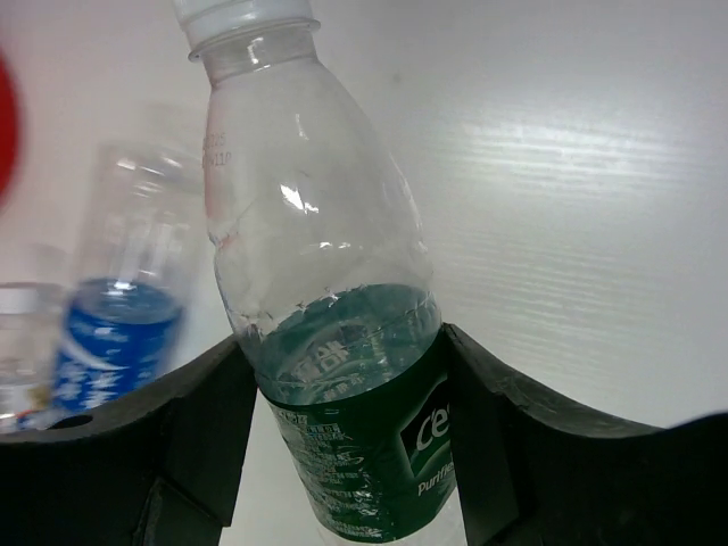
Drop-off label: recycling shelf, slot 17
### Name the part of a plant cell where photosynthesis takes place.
The chloroplast

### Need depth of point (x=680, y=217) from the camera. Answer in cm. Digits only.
23.2

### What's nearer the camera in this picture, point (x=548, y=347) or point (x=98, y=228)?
point (x=548, y=347)

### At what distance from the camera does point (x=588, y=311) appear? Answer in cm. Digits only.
24.8

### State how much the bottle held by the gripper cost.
Can't tell from the photo.

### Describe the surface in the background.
It is a pale, whitish surface with a soft sheen where light reflects off it.

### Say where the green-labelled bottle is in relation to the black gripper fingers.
The green-labelled bottle is between the two black gripper fingers.

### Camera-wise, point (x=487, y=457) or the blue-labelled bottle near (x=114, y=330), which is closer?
point (x=487, y=457)

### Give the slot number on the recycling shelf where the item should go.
The item should go in slot 17.

